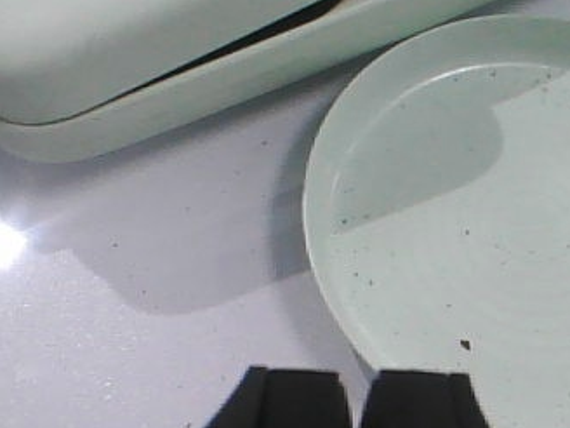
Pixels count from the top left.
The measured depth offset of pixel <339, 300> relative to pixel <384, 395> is 21.9 centimetres.
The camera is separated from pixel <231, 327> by 32.6 centimetres.
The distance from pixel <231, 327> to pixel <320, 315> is 3.4 centimetres.
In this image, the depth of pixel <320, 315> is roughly 32.8 centimetres.
